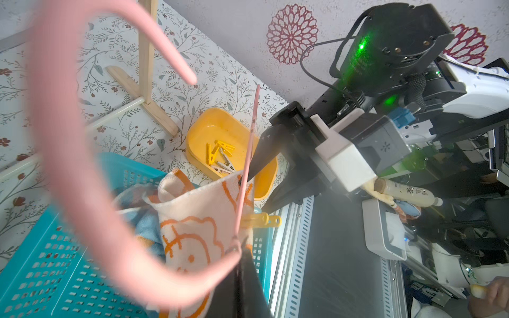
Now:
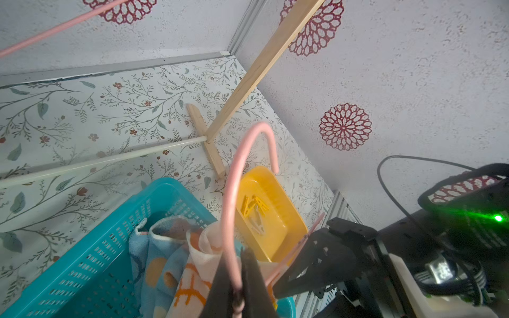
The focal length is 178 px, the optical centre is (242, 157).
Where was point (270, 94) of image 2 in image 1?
[205, 25]
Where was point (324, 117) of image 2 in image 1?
[269, 31]
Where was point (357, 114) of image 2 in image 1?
[300, 15]
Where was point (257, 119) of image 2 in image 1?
[198, 59]
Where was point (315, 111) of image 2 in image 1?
[258, 27]
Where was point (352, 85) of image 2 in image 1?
out of view
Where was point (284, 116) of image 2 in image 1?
[230, 47]
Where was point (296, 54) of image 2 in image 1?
out of view
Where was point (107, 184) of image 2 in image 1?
[47, 183]
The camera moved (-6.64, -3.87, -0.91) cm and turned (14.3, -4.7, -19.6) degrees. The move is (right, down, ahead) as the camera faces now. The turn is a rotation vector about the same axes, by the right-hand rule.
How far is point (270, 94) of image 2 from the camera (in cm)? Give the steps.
Match in image 1: (205, 25)
Lens distortion: small, but non-square pixels can throw off triangulation
Depth ≈ 79.4 cm
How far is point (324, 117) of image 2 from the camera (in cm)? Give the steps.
Match in image 1: (269, 31)
Lens distortion: small, but non-square pixels can throw off triangulation
Depth ≈ 69.4 cm
